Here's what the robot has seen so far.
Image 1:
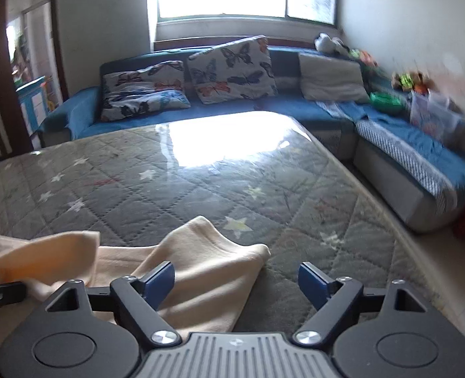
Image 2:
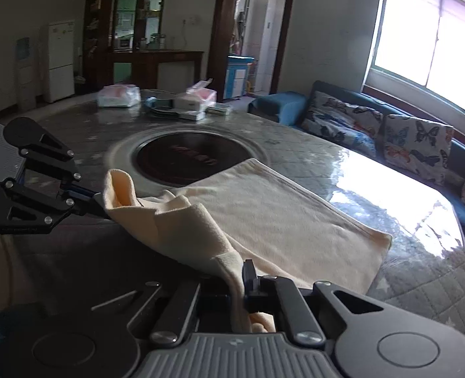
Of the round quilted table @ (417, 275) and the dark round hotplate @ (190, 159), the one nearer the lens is the round quilted table.
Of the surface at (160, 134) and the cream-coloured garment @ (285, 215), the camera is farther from the surface at (160, 134).
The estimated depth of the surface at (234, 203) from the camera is 1 ft.
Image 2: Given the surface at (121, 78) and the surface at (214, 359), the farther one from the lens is the surface at (121, 78).
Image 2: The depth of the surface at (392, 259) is 1 ft.
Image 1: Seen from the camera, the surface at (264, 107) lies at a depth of 5 ft.
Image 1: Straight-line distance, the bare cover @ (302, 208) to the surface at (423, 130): 5 ft.
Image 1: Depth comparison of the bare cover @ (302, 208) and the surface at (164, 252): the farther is the bare cover @ (302, 208).
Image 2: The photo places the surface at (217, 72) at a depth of 8 ft.
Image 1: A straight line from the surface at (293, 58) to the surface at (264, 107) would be 2 ft long.
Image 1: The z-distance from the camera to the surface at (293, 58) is 6 ft.
